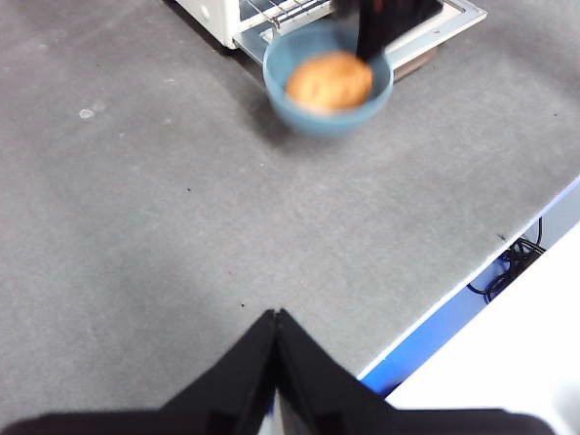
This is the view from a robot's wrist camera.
Q1. Along the gripper's pointing direction, would the blue bowl at column 323, row 36 lie beyond a 18 cm advance?
A1. Yes.

Q2. For alignment with the blue bowl at column 323, row 36, would you move the gripper left or right?
A2. Right.

